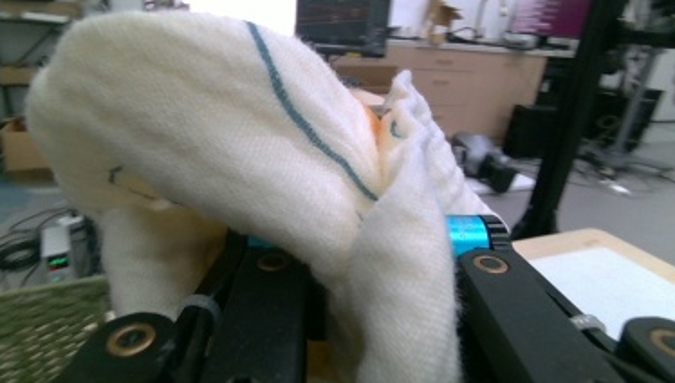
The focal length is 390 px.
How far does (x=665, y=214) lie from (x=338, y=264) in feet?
10.293

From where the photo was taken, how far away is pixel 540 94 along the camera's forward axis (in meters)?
3.425

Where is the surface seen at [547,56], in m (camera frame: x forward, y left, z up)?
(3.305, -1.752, 1.125)

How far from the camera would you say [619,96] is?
341.8 cm

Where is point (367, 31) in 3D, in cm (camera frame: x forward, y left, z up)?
(188.5, -14.3, 77.7)

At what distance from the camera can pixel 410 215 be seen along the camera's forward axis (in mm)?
69

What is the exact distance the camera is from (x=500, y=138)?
11.302 ft

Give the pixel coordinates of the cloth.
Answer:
(235, 147)

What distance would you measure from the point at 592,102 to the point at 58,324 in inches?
61.68

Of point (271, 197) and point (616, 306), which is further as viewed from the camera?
point (616, 306)

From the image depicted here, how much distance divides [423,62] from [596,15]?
1.711 meters

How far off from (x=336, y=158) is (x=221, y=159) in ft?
0.073

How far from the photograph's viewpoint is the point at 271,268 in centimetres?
7.4

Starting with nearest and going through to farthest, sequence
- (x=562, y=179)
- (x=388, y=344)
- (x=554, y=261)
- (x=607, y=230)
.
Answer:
(x=388, y=344) → (x=554, y=261) → (x=562, y=179) → (x=607, y=230)

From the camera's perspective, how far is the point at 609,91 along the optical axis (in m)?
3.516

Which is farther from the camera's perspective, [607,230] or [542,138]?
[542,138]

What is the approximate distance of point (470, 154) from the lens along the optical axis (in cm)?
259.8

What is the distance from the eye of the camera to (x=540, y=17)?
3.312 m
